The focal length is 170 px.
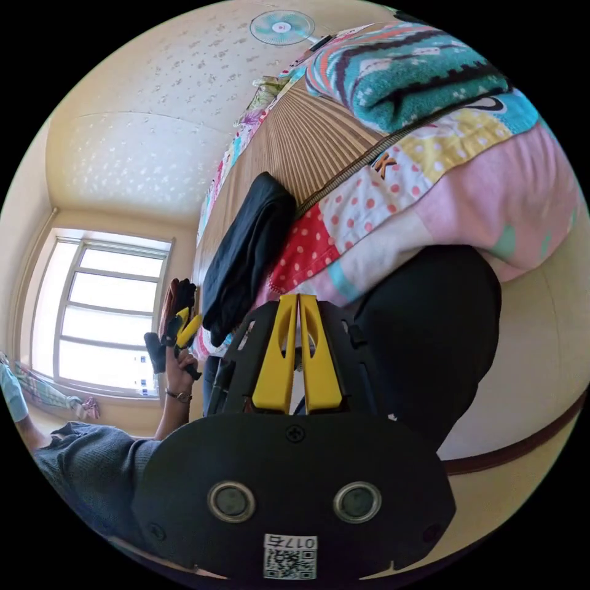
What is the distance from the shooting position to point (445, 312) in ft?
0.316

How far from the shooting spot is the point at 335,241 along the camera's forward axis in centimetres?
16.7

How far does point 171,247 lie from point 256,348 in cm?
226.0

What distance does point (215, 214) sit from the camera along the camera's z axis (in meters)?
0.857

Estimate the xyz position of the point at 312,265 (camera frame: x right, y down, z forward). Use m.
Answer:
(0.018, -0.039, 0.192)

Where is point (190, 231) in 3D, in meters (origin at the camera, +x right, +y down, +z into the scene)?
(-1.322, -0.862, 1.821)

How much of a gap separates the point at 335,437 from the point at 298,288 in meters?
0.182

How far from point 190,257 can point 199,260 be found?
2.988 feet

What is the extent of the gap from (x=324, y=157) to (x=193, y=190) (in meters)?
1.980

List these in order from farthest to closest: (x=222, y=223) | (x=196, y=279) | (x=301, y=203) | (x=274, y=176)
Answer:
1. (x=196, y=279)
2. (x=222, y=223)
3. (x=274, y=176)
4. (x=301, y=203)

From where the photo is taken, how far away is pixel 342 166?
16.0 centimetres

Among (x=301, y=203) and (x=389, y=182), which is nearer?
(x=389, y=182)

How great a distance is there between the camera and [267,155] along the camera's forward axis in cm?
37.1

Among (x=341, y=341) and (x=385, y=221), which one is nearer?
(x=341, y=341)

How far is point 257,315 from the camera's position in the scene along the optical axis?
99mm

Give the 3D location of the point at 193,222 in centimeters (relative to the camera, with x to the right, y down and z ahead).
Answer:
(-131.5, -100.0, 184.8)

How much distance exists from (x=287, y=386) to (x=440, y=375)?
11.5 cm

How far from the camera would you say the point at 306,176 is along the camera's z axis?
21.0 cm

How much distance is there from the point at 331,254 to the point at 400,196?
0.286 feet

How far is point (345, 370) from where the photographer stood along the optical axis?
2.73 inches

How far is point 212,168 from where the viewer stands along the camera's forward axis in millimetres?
1274

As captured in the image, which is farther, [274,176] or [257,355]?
[274,176]

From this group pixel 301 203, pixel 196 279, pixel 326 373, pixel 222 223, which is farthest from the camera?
pixel 196 279
